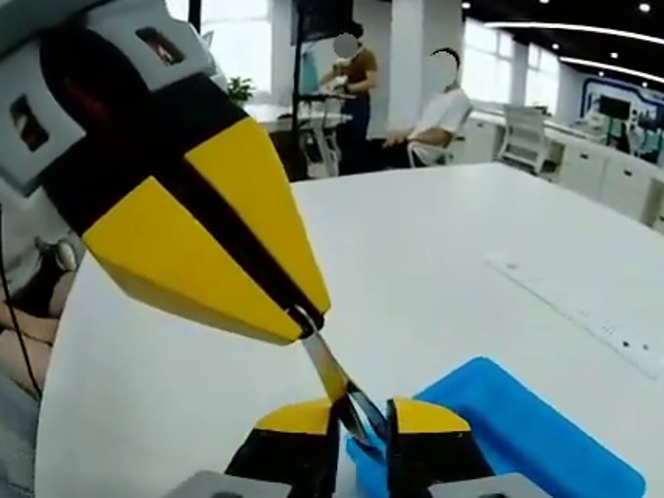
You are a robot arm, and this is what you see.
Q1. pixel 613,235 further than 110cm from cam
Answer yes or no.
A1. no

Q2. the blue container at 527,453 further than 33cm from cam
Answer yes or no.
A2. no

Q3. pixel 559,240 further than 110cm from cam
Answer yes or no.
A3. no

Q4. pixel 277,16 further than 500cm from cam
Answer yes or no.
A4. no

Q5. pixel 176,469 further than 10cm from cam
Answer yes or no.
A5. yes

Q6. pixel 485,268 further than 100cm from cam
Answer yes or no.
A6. no

